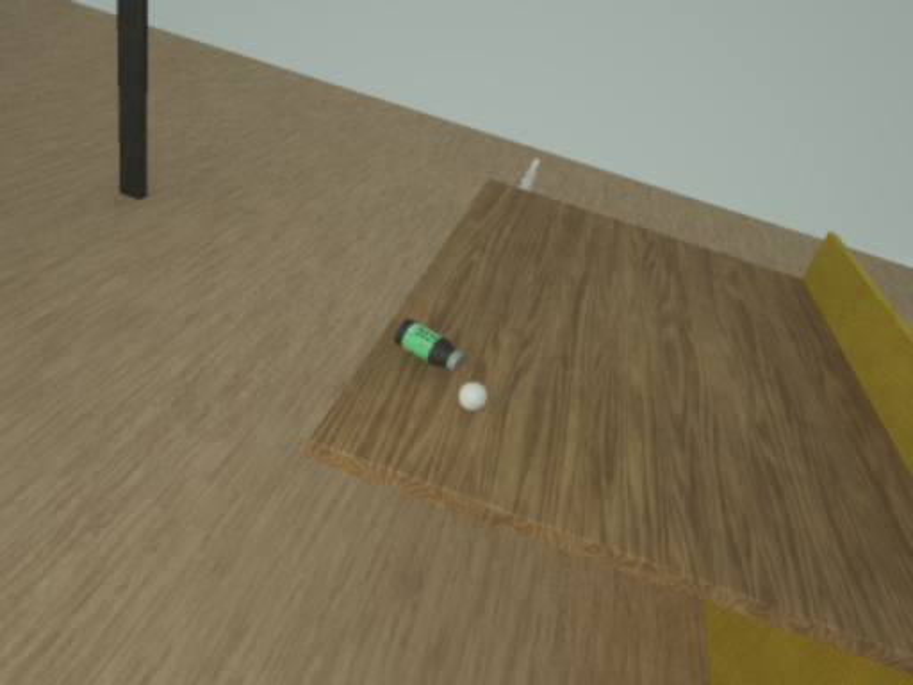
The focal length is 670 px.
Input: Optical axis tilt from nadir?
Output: 59°
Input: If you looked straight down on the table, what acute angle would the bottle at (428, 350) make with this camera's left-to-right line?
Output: 33°
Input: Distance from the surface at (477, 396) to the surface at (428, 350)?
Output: 11.8 cm
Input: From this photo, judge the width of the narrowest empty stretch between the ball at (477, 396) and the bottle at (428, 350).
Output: 4.6 cm
